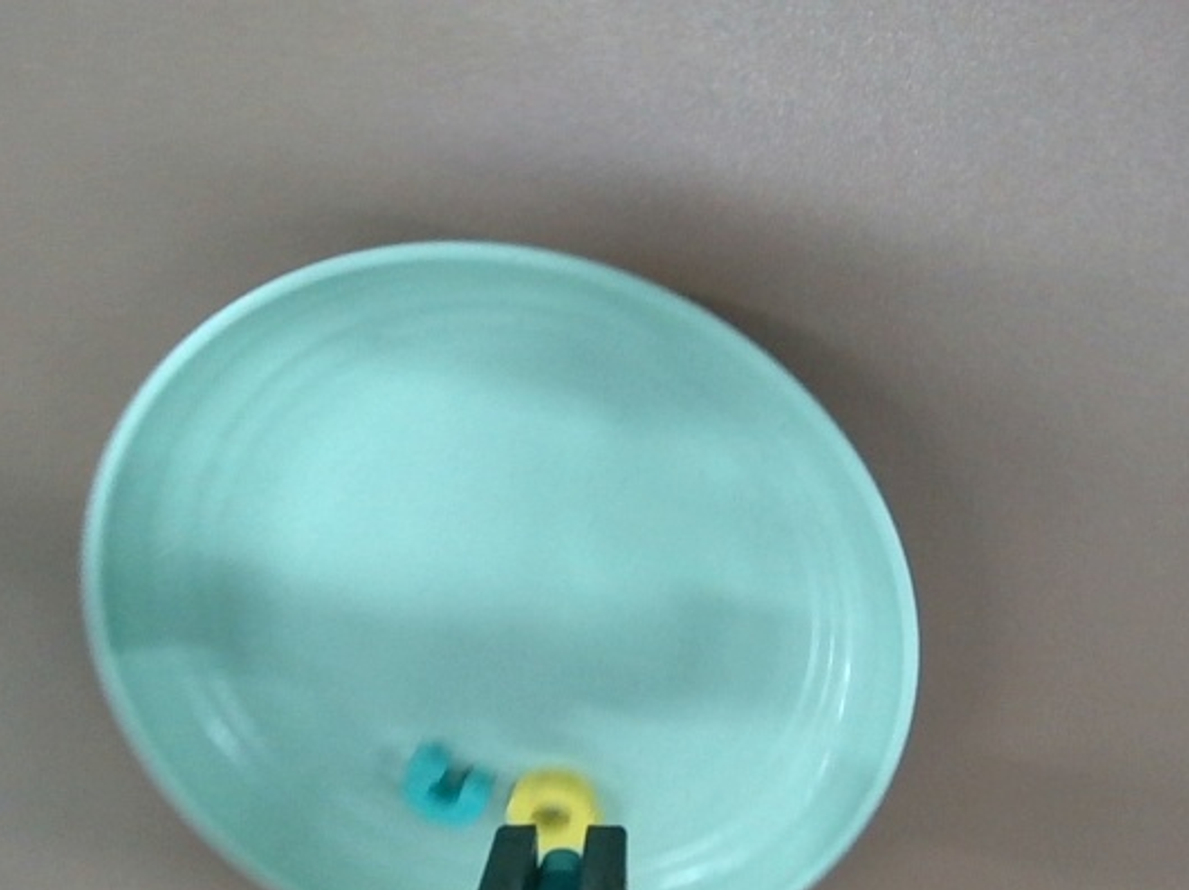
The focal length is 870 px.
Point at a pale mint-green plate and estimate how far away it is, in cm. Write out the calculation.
Pixel: (478, 498)
Edge pixels: (86, 588), (909, 593)
Apparent span = sqrt((909 - 86)^2 + (593 - 588)^2) = 823 px
Real span ≈ 19.0 cm
Distance from the camera = focal length * real span / apparent span = 870 * 19.0 / 823 = 20.1 cm
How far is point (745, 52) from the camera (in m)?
0.170
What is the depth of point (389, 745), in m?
0.243
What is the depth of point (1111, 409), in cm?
19.2
